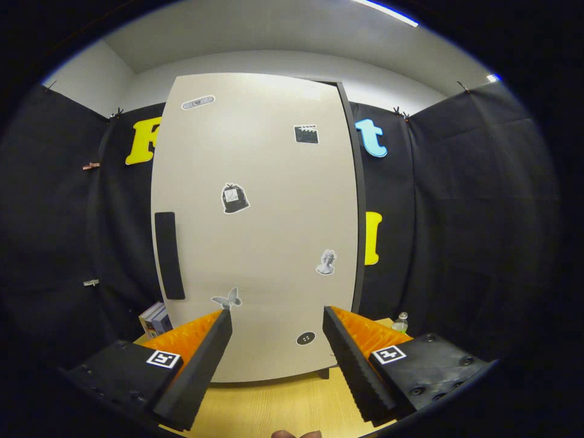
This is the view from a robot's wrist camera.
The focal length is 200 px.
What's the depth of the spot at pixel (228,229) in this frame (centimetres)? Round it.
26 centimetres
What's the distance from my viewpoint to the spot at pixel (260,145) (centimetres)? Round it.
28 centimetres
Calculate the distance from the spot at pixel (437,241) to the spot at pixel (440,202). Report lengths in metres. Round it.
0.23 metres
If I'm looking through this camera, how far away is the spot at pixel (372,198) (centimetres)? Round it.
96 centimetres
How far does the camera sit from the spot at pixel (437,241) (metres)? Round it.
0.85 metres
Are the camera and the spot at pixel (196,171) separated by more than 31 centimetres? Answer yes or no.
no
